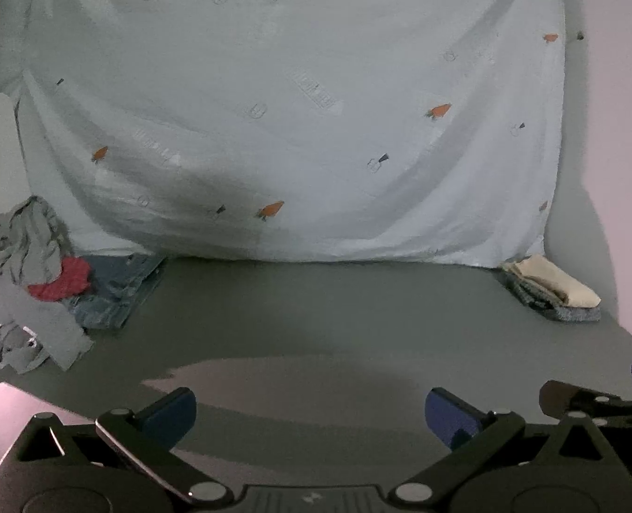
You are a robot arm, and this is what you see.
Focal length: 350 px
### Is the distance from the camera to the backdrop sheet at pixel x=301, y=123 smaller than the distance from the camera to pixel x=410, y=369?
no

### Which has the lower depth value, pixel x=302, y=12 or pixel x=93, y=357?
pixel x=93, y=357

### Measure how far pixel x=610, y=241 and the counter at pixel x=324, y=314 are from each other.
around 89.1 cm

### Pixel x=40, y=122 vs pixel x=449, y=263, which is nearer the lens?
pixel x=40, y=122

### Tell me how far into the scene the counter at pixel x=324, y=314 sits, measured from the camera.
around 72.3 cm

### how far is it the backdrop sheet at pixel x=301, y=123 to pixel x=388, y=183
around 26.1 cm

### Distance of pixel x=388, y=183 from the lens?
around 86.4 cm

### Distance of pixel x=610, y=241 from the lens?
around 78.0 cm

